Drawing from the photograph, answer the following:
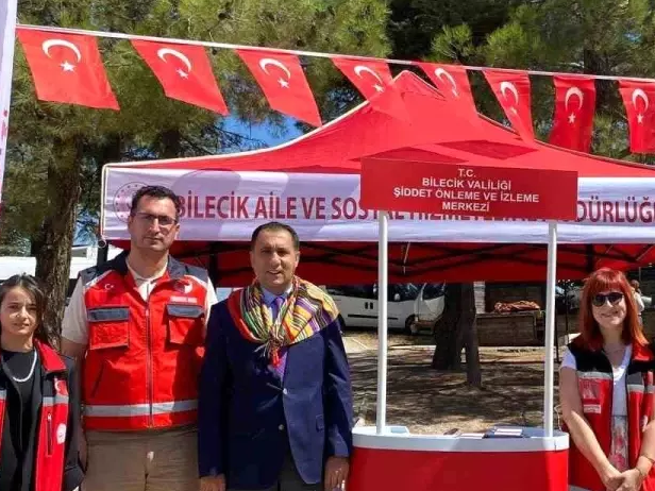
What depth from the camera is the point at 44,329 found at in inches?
135

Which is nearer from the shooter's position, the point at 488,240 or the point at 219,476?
the point at 219,476

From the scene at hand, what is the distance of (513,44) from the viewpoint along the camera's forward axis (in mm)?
10635

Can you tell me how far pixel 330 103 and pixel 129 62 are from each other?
549 centimetres

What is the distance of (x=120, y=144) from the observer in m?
10.7

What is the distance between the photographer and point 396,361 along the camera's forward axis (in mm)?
18094

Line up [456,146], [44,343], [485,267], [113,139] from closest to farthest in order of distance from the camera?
[44,343]
[456,146]
[485,267]
[113,139]

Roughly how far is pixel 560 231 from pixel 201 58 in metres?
3.02

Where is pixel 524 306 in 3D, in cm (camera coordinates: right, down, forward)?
(437, 136, 2135)

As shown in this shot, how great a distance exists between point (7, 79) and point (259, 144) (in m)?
9.50

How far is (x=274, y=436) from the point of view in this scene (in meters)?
3.52

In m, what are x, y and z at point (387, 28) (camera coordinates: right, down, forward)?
(0.80, -2.86, 12.94)

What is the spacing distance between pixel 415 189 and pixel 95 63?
10.0 feet

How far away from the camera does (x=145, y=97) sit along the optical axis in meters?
8.56

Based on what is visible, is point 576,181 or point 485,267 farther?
point 485,267

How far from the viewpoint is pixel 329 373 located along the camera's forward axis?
144 inches

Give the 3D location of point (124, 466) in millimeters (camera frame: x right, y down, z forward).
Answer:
(-722, 795, 3607)

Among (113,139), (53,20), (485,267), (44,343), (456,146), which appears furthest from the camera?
(113,139)

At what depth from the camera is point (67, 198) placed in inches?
405

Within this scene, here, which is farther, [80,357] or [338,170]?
[338,170]

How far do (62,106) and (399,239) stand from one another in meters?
4.86

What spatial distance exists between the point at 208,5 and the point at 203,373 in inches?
210

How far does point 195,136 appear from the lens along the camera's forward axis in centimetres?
1282
